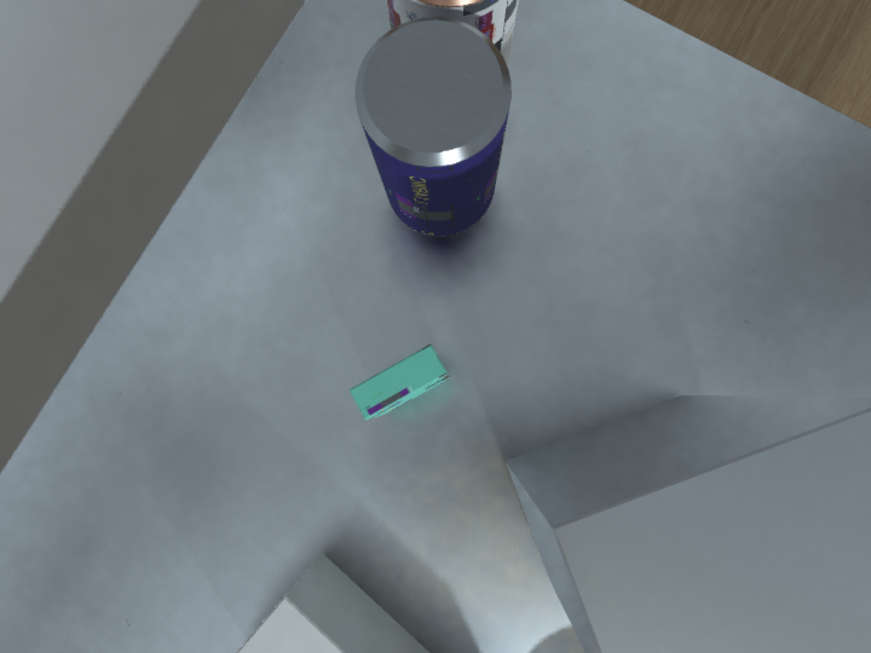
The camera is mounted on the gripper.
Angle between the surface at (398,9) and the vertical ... 0 degrees
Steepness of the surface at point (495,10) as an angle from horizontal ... 90 degrees
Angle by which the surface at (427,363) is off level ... 0 degrees
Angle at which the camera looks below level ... 83 degrees
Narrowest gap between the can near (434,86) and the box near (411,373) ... 7.1 centimetres
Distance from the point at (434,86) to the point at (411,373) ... 12.4 centimetres
